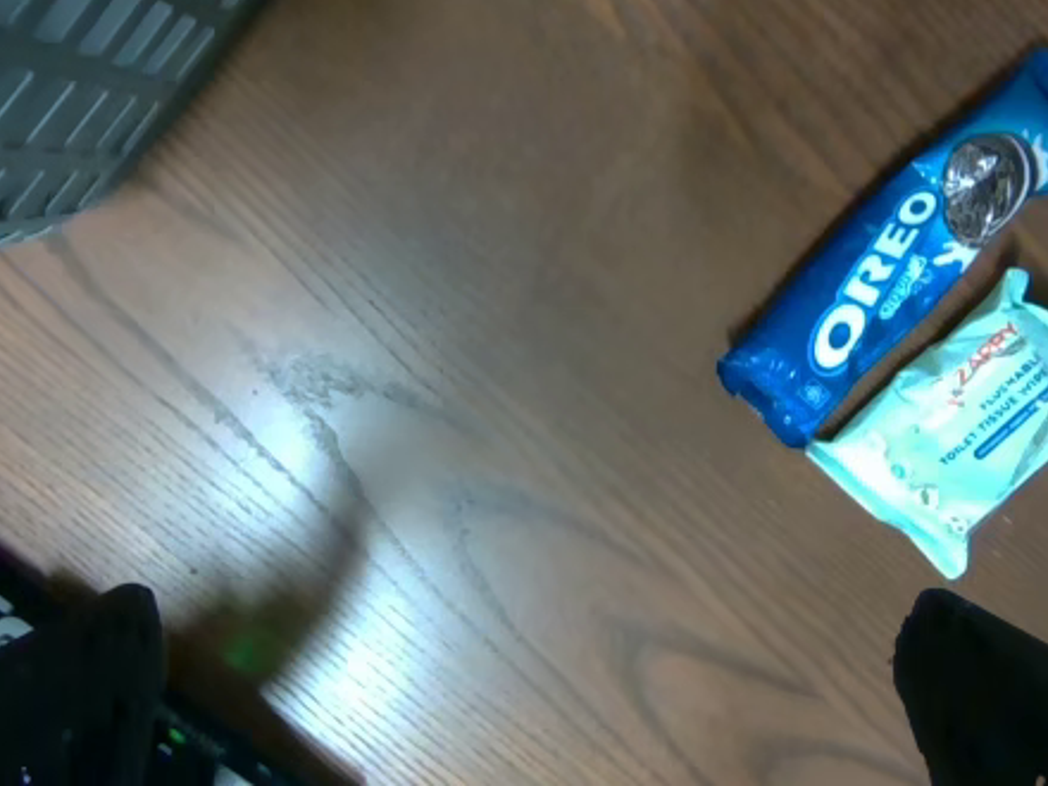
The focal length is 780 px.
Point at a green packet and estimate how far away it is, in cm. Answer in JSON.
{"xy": [1013, 389], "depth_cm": 32.3}
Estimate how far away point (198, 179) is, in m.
0.356
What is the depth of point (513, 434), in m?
0.371
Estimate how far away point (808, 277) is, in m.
0.343
